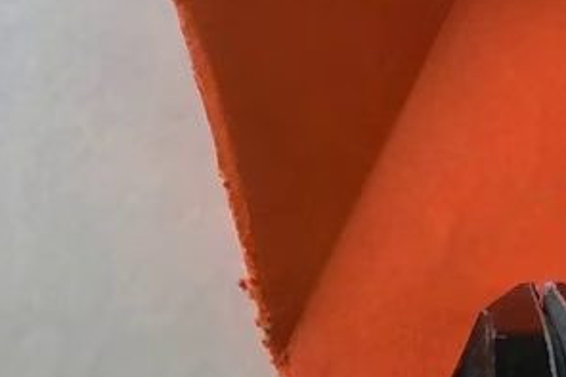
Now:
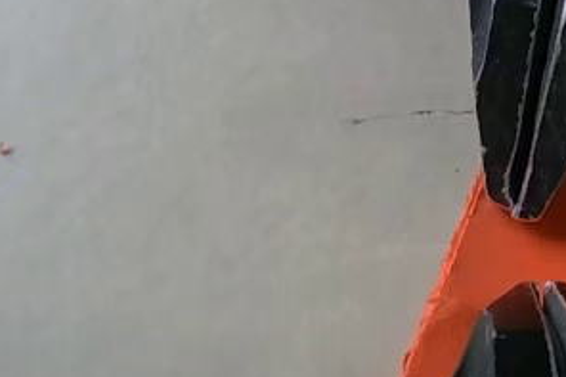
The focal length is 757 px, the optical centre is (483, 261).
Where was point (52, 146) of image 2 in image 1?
out of view
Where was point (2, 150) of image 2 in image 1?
out of view
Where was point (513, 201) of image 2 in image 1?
moved
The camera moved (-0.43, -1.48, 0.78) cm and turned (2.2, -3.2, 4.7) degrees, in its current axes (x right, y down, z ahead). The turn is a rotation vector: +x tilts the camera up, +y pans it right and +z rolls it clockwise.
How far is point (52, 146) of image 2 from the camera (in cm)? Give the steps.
Same point in image 1: out of view, so can't triangulate
Estimated depth ≈ 11.6 cm
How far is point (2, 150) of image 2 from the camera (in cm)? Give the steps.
Same point in image 1: out of view, so can't triangulate
Estimated depth ≈ 11.5 cm
